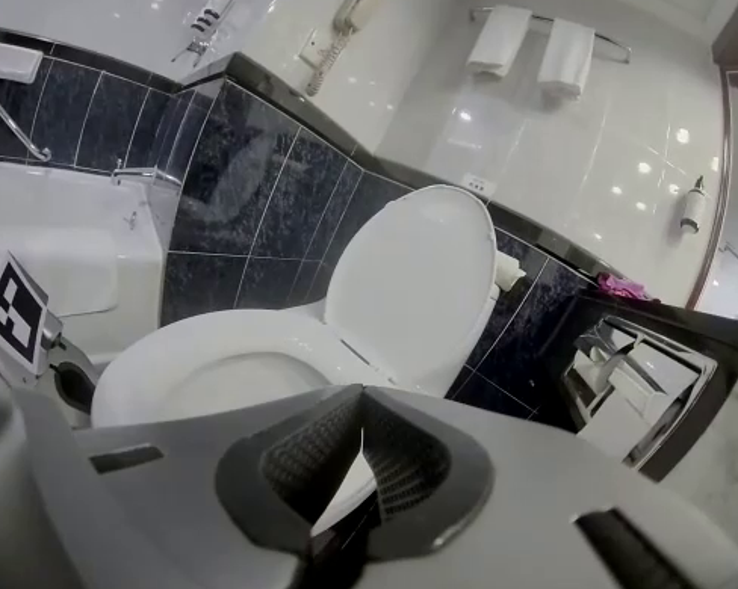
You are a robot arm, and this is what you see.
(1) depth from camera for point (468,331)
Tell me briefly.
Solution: 17.4 inches.
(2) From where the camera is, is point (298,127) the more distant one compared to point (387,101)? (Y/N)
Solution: N
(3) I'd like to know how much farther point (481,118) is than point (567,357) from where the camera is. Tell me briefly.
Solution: About 6.1 inches further away.
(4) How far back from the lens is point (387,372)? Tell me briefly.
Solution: Depth: 19.1 inches.
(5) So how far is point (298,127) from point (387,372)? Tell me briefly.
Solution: Straight line: 25.6 inches.
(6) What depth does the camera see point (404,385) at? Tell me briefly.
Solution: Maybe 18.5 inches.
